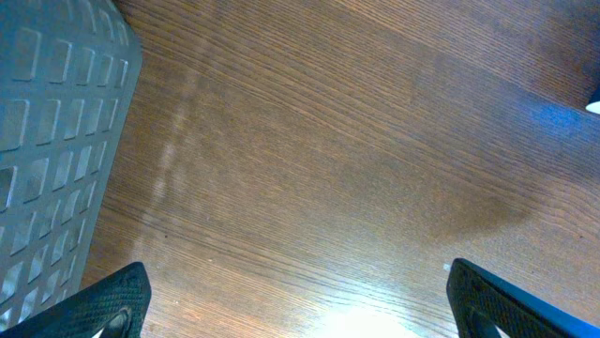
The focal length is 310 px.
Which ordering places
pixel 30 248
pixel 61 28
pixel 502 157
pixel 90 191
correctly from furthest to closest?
pixel 502 157 > pixel 90 191 > pixel 30 248 > pixel 61 28

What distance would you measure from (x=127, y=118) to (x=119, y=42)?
86mm

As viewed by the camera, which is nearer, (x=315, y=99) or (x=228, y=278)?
(x=315, y=99)

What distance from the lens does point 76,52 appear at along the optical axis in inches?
7.01

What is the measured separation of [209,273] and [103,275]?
0.114 m

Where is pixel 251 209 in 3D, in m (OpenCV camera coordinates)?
(-0.050, 0.040, 0.309)

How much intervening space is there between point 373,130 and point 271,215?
0.431ft

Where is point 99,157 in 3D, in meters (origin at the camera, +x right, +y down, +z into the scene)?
(-0.168, -0.011, 0.252)

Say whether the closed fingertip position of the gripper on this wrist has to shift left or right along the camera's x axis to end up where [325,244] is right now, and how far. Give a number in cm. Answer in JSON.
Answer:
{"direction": "right", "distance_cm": 2.7}

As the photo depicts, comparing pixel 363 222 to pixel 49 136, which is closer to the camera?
pixel 49 136

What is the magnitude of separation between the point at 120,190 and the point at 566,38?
0.451 m

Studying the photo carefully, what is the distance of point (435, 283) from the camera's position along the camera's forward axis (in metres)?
0.324

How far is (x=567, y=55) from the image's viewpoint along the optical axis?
28.2 cm

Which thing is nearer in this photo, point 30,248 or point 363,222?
point 30,248

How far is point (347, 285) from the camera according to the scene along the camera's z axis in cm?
32.4

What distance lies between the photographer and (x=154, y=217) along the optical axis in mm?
310

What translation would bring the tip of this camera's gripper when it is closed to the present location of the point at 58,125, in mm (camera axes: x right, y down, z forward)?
(-145, -61, 87)

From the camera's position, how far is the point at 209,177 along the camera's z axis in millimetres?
302

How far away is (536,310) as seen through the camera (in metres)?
0.063

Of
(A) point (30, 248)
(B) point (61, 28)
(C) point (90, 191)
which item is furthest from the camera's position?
(C) point (90, 191)

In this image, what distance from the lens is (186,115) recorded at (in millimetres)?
291

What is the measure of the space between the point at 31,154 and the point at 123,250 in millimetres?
179

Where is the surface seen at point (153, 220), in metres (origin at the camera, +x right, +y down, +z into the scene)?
(-0.151, 0.052, 0.311)

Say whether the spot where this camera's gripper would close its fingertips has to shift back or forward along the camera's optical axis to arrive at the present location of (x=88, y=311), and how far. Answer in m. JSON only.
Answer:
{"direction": "back", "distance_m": 0.026}

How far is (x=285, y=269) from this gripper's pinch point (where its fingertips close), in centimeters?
23.7

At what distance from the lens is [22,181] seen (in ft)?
0.550

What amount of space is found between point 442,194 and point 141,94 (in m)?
0.310
